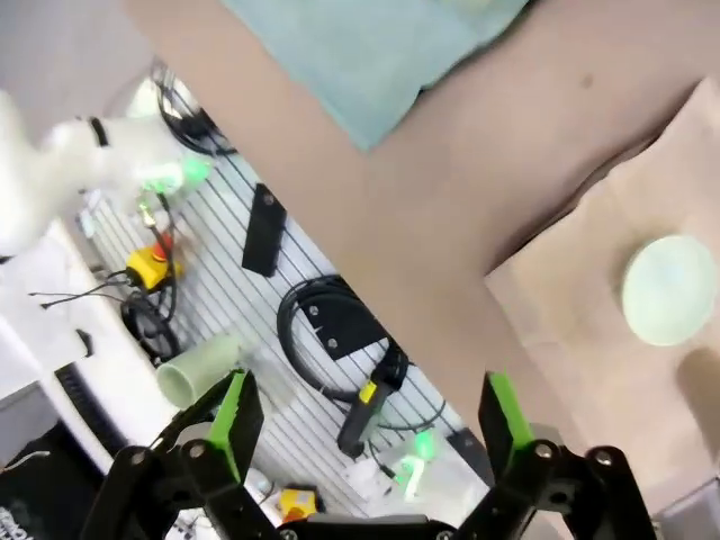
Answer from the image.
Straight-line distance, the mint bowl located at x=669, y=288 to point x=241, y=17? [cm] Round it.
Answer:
Around 58 cm
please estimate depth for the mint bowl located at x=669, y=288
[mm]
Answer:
Around 328 mm
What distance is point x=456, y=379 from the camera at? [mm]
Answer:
Around 479 mm
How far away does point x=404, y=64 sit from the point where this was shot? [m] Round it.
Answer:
Around 0.39 m
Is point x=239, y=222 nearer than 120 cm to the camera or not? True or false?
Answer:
True
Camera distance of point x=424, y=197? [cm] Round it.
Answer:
Around 43 cm
